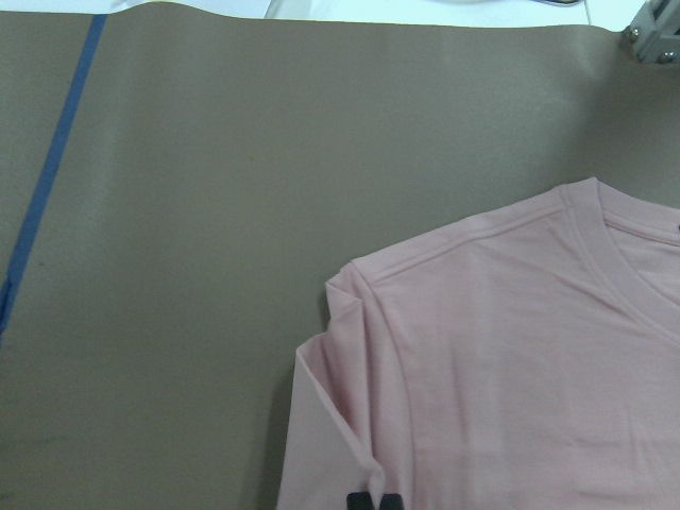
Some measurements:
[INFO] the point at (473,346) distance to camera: 26 cm
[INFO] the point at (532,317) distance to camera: 27 cm
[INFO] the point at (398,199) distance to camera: 29 cm
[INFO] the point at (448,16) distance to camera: 50 cm
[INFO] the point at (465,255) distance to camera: 28 cm
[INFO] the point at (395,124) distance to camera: 32 cm
